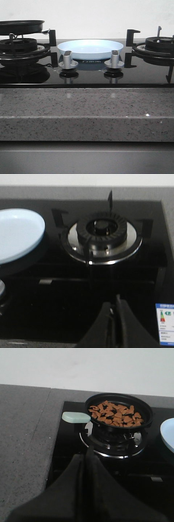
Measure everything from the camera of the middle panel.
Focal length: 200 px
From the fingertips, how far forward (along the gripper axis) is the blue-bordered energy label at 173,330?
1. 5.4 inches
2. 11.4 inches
1.
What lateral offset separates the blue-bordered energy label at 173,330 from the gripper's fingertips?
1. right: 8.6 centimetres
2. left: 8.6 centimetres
1.
